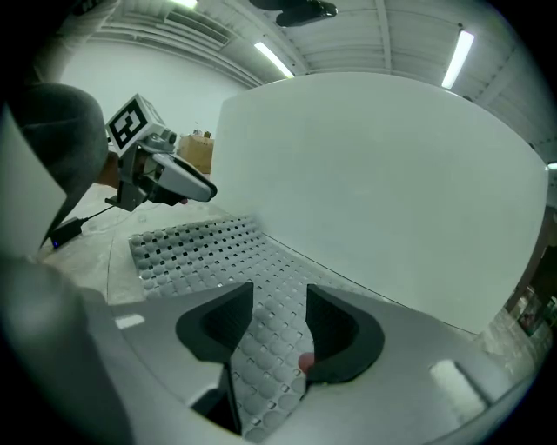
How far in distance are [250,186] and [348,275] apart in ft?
1.398

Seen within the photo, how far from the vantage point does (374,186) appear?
0.249 m

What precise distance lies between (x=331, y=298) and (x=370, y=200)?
10.82 inches

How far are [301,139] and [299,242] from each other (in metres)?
0.295

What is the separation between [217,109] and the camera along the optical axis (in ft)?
6.477

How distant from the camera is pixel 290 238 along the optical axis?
1.316ft

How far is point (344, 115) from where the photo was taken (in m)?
0.249

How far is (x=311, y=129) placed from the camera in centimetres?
30.4

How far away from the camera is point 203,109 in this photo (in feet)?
6.009

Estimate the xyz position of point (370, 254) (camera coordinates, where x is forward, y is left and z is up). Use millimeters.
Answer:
(274, -218, -79)

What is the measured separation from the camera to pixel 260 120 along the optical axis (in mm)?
387

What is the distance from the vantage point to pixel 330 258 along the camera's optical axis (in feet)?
1.096

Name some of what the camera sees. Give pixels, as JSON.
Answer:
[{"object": "mat", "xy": [192, 248]}]

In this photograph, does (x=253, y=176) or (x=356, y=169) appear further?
(x=253, y=176)

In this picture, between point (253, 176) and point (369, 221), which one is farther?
point (253, 176)

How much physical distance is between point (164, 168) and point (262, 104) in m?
0.421

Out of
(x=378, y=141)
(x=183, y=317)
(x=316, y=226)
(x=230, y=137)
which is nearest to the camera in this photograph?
(x=183, y=317)

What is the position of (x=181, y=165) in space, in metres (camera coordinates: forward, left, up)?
(0.188, 0.170, 0.097)
